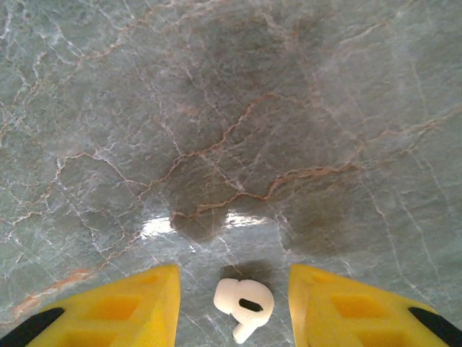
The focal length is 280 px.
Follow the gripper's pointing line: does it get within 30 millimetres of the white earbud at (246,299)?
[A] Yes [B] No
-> [A] Yes
